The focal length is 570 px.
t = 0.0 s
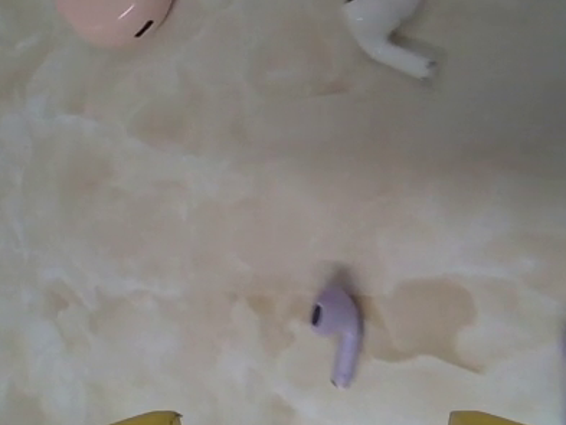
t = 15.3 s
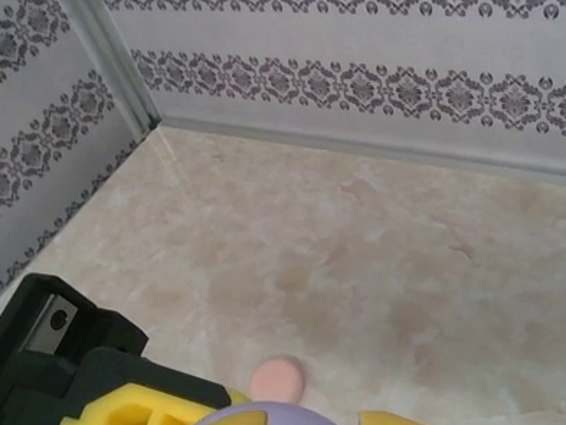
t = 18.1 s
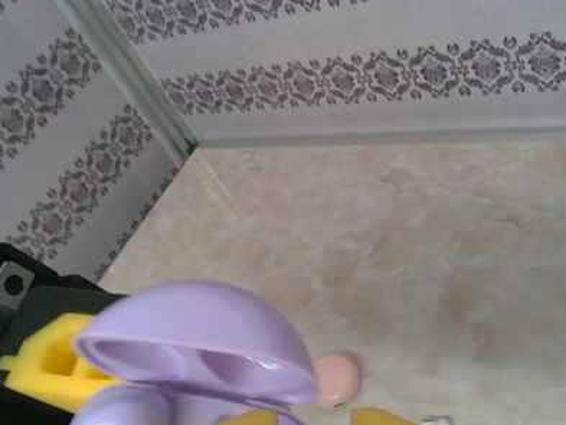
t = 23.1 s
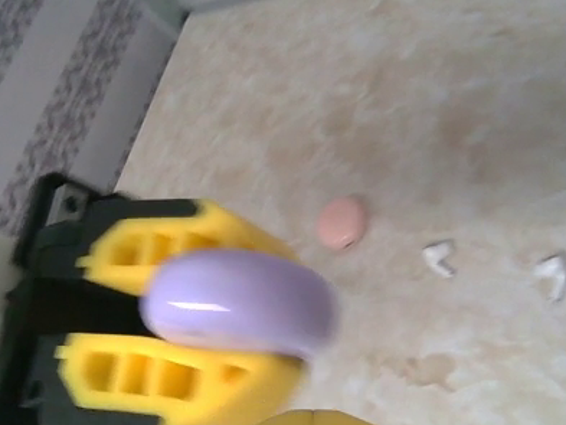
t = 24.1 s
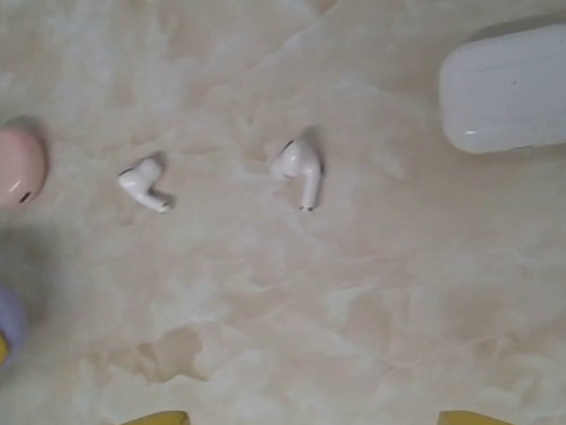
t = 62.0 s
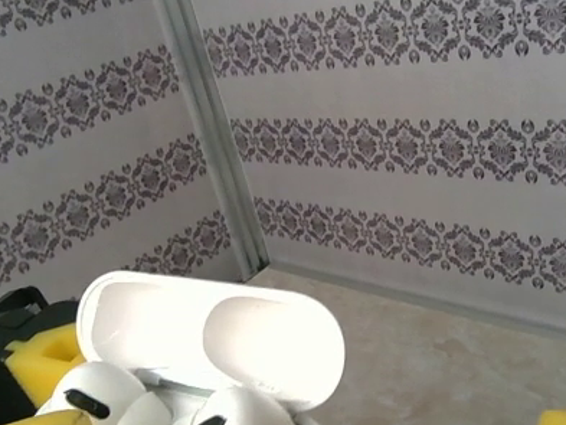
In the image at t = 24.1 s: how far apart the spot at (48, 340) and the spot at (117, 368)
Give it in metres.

0.054 m

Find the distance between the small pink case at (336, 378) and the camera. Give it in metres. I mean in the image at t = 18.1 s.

0.484 m

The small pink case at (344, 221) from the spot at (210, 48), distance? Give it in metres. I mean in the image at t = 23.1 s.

0.406 m

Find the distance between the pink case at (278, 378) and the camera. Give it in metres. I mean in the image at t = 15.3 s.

0.507 m

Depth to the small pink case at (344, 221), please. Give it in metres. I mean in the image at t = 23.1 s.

0.509 m

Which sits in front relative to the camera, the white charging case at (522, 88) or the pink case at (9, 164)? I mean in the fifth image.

The white charging case

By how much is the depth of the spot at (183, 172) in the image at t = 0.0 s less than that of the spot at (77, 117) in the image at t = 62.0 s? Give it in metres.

0.546 m

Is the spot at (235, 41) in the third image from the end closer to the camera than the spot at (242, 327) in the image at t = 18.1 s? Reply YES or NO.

NO

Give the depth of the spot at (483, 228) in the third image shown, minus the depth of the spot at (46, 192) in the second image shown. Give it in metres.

-0.277 m

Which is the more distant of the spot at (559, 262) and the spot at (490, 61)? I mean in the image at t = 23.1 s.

The spot at (490, 61)

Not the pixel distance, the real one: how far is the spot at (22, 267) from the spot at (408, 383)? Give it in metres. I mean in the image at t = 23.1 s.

0.321 m

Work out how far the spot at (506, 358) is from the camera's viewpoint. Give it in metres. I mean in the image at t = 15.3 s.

0.474 m

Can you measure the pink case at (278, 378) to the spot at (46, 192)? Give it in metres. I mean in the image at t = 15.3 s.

0.492 m

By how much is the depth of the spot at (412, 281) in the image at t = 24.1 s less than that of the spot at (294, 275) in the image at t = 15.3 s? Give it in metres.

0.368 m

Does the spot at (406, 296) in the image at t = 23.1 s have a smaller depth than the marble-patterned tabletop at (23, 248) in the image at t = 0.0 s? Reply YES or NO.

NO

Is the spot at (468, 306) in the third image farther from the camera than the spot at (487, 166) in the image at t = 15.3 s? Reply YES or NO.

NO

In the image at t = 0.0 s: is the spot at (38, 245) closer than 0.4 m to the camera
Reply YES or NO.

YES

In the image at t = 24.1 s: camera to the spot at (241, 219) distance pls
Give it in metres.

0.278 m

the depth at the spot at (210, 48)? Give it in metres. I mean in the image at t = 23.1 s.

0.800 m

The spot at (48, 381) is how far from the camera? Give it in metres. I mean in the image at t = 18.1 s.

0.127 m

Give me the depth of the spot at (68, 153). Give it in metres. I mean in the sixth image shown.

0.750 m

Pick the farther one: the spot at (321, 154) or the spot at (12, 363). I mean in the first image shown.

The spot at (12, 363)

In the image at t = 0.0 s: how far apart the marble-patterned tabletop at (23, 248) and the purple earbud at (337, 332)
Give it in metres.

0.146 m

